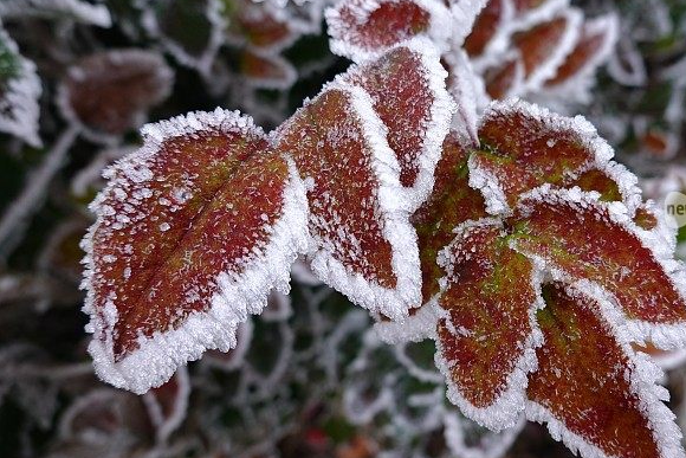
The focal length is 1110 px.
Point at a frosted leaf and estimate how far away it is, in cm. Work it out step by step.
Position in the image: (188, 244)
Endpoints: (110, 381), (252, 123)
Size in the image = √((252 - 110)² + (381 - 123)²) = 294 px
Actual size ≈ 4.4 cm
Distance = focal length · actual size / size in the image = 1110 · 4.4 / 294 = 16.6 cm
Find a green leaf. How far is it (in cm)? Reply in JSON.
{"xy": [181, 12], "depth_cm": 24.9}
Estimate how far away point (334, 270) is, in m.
0.167
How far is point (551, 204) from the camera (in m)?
0.179
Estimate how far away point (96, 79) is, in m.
0.268
